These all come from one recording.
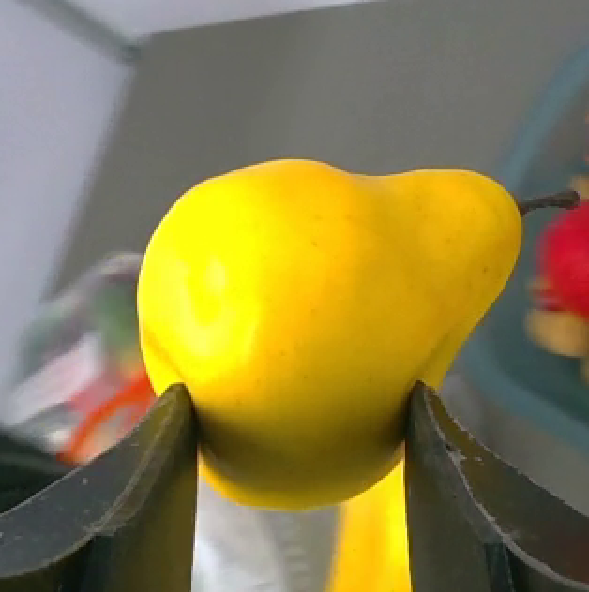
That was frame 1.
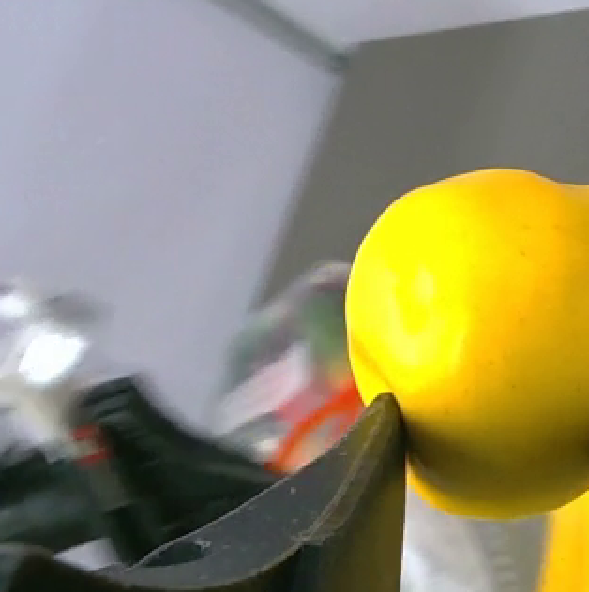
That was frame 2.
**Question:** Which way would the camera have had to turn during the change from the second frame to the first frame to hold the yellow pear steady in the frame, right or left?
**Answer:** Left.

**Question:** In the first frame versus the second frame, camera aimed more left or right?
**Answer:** Right.

